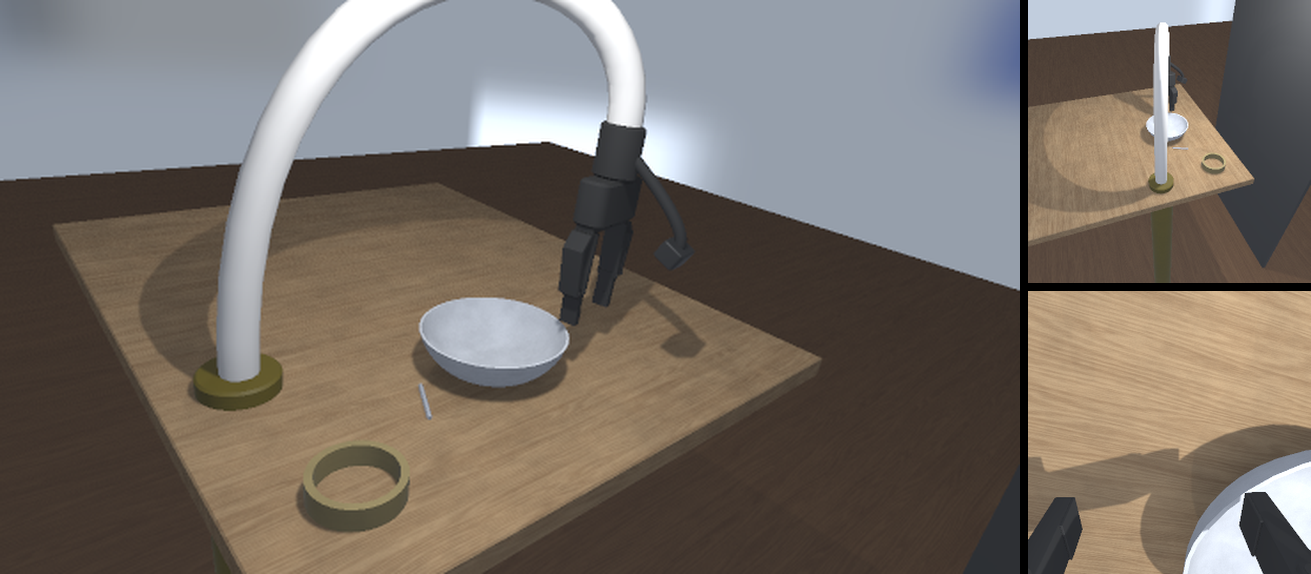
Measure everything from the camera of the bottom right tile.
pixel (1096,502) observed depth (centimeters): 18.9
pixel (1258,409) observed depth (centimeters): 17.6
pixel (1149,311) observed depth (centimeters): 14.2
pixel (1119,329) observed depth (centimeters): 14.3
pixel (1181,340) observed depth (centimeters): 15.1
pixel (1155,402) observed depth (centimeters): 16.3
